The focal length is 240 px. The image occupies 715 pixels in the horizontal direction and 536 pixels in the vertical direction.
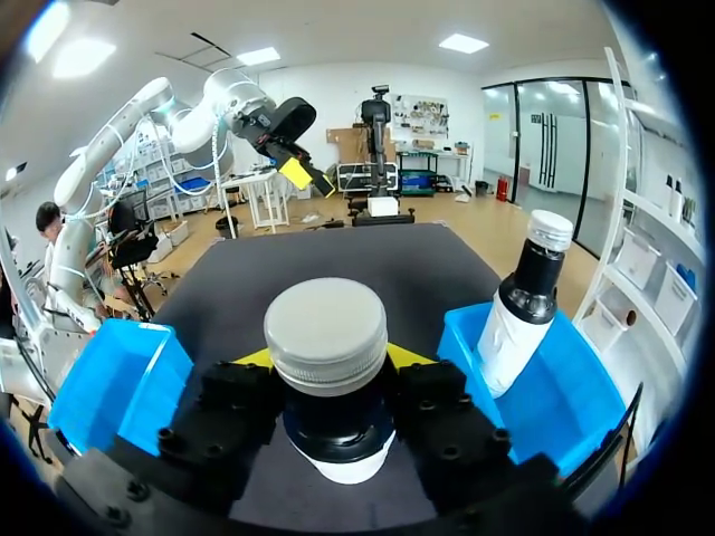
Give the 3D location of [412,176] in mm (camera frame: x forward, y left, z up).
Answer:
(3652, -1139, 1407)

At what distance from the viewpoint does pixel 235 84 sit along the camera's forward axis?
1.045ft

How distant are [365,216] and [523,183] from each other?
9.691 feet

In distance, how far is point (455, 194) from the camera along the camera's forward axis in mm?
3660

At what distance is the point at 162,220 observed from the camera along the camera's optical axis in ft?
11.29

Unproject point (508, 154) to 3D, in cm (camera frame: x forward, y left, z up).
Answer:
(313.3, -292.5, 190.1)

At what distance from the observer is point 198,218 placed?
3.44 metres

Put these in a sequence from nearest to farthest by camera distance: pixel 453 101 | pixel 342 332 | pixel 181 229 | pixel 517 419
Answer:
pixel 342 332 → pixel 517 419 → pixel 181 229 → pixel 453 101

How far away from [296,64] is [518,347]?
14.902 ft

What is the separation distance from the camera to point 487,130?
3489 mm

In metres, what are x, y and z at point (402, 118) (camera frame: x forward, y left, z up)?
(3.556, -1.035, 2.529)

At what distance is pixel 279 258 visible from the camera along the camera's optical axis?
1.703ft

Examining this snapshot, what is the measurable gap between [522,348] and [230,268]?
1.761ft

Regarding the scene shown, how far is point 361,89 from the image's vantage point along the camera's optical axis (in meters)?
3.27

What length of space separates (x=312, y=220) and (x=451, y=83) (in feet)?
12.19

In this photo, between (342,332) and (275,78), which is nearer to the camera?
(342,332)

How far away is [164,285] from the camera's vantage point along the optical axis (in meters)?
1.73

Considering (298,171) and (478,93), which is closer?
(298,171)

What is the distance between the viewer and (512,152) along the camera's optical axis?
3.03 m

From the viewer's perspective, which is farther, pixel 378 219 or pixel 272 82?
pixel 272 82

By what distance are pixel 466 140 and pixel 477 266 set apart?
452.7cm

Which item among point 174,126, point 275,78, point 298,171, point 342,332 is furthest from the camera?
point 275,78

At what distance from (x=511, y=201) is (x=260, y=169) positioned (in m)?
4.03
